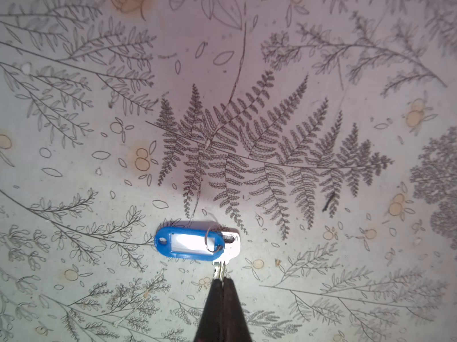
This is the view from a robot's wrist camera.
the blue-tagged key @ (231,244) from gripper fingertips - 44 millimeters
